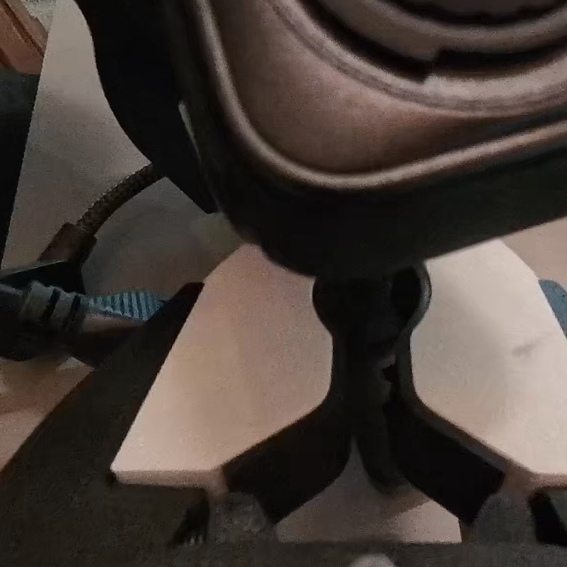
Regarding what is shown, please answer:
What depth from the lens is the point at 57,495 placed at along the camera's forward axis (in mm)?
70

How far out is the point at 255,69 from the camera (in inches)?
1.41

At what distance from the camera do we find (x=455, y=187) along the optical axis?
0.04 metres

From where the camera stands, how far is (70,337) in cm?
19.2

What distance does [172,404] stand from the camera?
0.08 m

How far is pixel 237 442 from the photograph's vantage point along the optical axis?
2.83 inches

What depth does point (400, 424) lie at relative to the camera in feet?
0.25

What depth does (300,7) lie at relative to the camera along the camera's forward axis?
3.6 cm

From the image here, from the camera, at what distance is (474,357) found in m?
0.08
